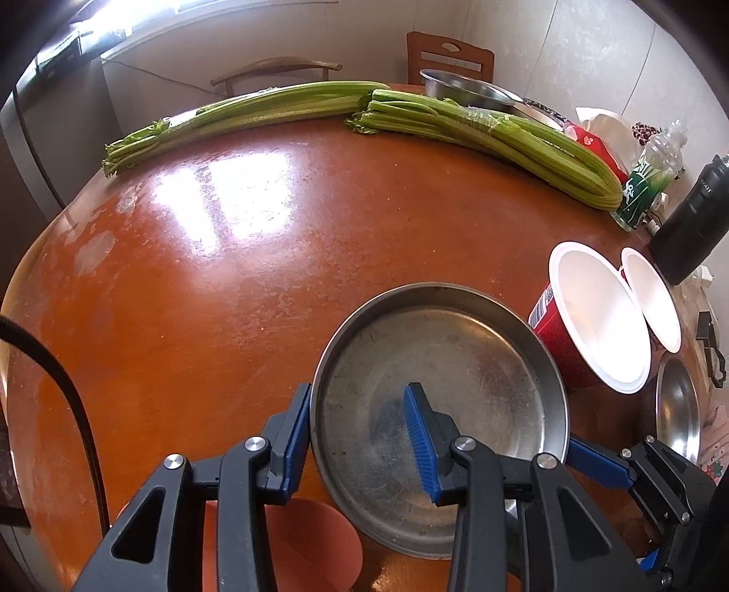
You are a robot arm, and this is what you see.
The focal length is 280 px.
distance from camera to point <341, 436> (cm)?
12.0 cm
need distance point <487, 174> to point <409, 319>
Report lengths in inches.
9.4 in
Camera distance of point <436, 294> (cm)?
14.8 cm
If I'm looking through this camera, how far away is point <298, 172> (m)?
0.234 m
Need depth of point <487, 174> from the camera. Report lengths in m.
0.269 m
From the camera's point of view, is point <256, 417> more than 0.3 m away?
no
